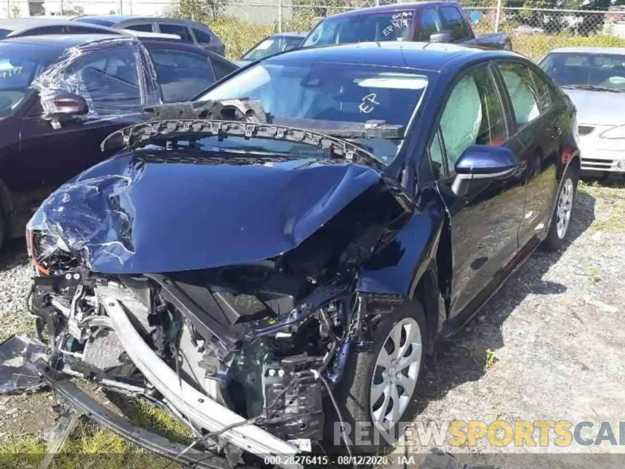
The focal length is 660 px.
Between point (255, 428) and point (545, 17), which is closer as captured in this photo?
point (255, 428)

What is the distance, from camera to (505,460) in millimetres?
3094

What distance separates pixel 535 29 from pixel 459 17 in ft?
18.4

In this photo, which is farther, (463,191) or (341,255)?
(463,191)

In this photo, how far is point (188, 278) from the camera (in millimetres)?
2652

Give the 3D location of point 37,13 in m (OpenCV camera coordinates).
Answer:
(-11.89, -9.58, 29.28)

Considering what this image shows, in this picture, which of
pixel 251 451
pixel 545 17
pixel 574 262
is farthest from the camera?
pixel 545 17

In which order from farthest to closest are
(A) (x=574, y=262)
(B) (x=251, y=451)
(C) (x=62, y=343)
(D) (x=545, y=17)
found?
(D) (x=545, y=17), (A) (x=574, y=262), (C) (x=62, y=343), (B) (x=251, y=451)

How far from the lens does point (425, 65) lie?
3.81m

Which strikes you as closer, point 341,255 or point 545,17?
point 341,255

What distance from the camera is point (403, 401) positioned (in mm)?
3174

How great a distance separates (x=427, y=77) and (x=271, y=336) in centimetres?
192

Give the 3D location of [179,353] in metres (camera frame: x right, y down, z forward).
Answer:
(-0.53, 0.48, 2.68)

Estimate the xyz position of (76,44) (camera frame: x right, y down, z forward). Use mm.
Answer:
(-2010, -1622, 5742)

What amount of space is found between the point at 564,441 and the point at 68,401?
7.73 ft

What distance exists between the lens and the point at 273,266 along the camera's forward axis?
9.08ft

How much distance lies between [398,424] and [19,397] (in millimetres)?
1959

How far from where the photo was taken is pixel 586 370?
3856 mm

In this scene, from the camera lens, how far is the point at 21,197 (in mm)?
5010

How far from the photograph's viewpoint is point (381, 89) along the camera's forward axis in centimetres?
372

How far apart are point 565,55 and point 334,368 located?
8.21 meters

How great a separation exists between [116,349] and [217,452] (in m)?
0.66

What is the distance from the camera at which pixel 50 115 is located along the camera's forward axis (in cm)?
511
